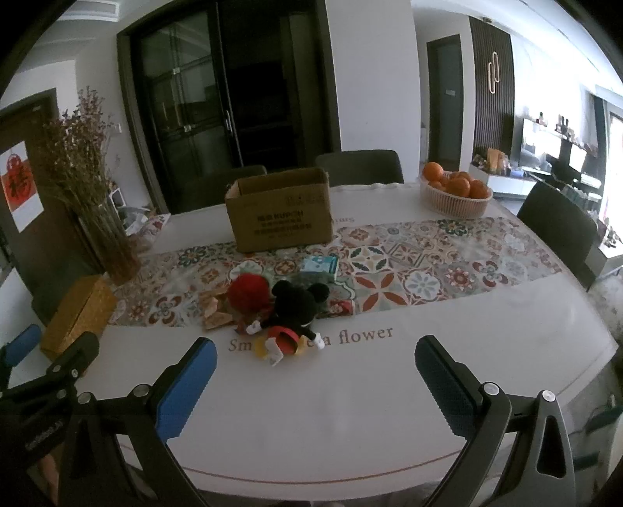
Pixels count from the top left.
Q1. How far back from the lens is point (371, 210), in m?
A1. 0.698 meters or so.

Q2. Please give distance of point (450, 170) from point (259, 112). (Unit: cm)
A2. About 266.9 centimeters apart.

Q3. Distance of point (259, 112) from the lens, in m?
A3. It's 1.448 meters away.

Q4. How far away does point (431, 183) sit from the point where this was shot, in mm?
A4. It's about 690 millimeters away.

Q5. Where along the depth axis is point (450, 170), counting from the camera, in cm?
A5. 278.4 centimeters from the camera.

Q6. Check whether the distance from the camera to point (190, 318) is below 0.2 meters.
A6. no

